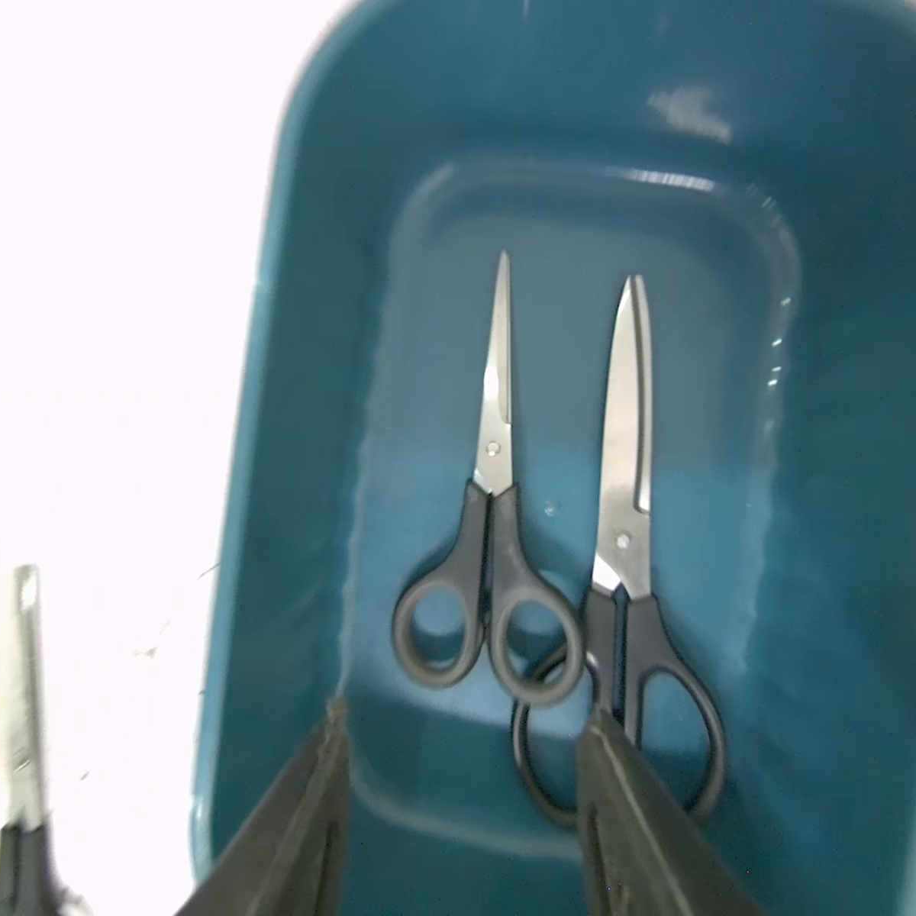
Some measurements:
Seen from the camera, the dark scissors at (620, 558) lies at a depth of 16.7 centimetres.
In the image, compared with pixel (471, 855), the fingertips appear higher.
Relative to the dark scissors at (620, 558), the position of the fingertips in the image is lower.
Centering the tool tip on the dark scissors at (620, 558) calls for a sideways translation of 5.2 centimetres right.
